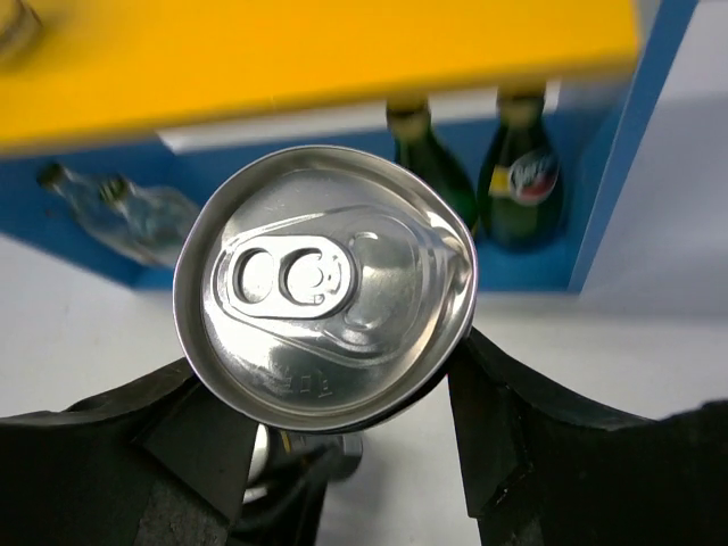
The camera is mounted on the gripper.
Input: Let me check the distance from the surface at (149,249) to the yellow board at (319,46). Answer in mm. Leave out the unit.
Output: 284
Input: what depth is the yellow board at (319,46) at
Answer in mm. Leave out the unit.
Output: 207
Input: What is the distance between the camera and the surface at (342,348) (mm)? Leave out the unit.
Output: 91
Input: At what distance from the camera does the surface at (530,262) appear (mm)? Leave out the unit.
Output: 409
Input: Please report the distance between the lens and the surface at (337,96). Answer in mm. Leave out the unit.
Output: 197
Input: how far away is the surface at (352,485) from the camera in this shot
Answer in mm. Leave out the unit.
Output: 394
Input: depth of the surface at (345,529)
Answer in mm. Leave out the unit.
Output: 383
